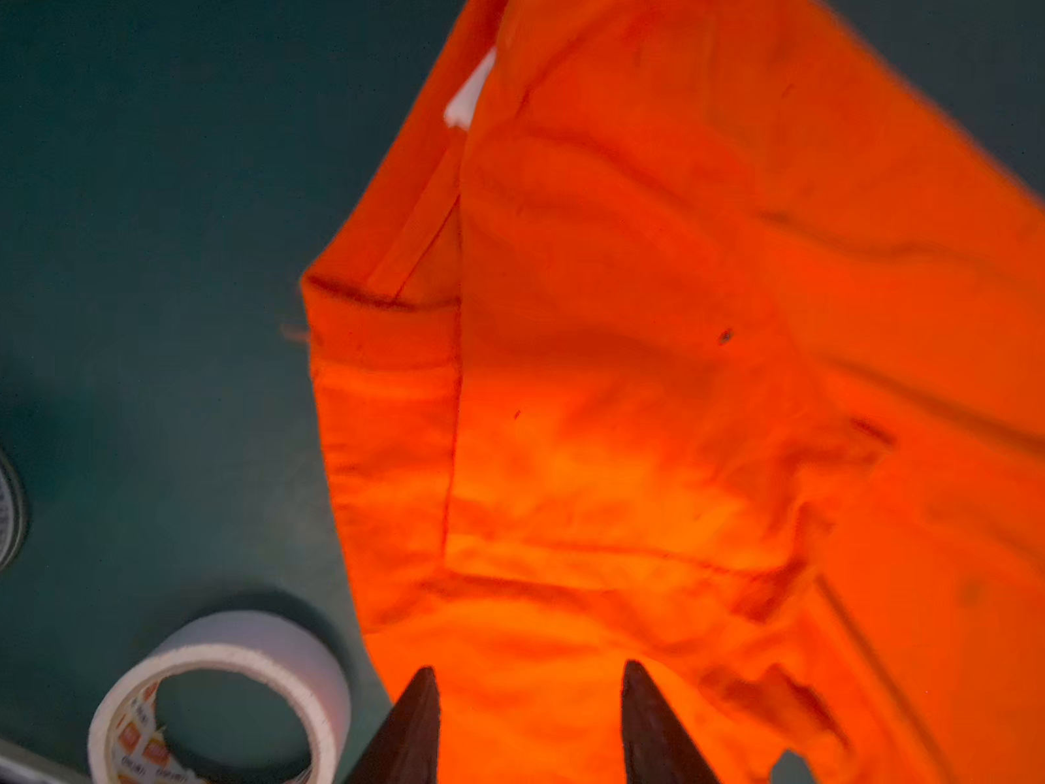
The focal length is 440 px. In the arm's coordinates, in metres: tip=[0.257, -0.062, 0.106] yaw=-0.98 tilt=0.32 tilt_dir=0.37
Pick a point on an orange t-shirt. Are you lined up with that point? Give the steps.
Orange t-shirt: pixel (738, 385)
Spot straight below the gripper: (511, 494)
Offset right in the image ≈ 0.096 m
Offset up in the image ≈ 0.041 m
Image right, in the arm's axes = (cos(yaw), sin(yaw)) = (cos(-0.98), sin(-0.98)) = (0.557, -0.830)
Image up, in the arm's axes = (-sin(yaw), cos(yaw)) = (0.830, 0.557)
Move = offset right * image right + offset up * image up = 0.096 * (0.557, -0.830) + 0.041 * (0.830, 0.557) = (0.088, -0.057) m
Goal = tip + move = (0.257, -0.062) + (0.088, -0.057) = (0.345, -0.119) m
Length of the move = sqrt(0.088^2 + (-0.057)^2) = 0.105 m
Lined up (within 0.02 m)? 0.105 >= 0.02, so no
